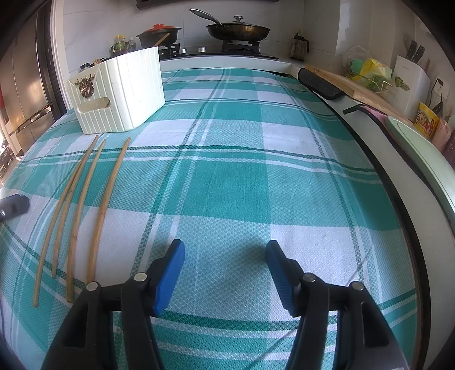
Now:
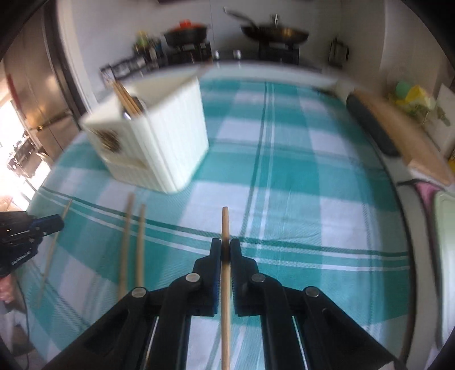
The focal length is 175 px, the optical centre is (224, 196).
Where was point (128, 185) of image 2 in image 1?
[94, 134]
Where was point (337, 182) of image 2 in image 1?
[281, 115]
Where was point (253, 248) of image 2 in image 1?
[192, 151]
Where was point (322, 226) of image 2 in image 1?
[264, 138]
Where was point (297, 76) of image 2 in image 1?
[253, 62]
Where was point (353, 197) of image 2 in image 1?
[298, 124]
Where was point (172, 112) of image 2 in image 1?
[134, 60]
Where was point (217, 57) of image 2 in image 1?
[183, 52]
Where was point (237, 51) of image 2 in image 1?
[202, 48]
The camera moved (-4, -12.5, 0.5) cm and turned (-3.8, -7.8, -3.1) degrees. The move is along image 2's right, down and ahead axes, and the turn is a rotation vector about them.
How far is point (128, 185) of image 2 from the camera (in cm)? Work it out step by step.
Match in image 1: (94, 134)
Lens distortion: too large to triangulate
Depth by eye ≈ 26.0 cm
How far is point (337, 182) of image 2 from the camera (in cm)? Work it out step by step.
Match in image 1: (281, 115)
Lens distortion: too large to triangulate
Depth by eye ≈ 23.3 cm
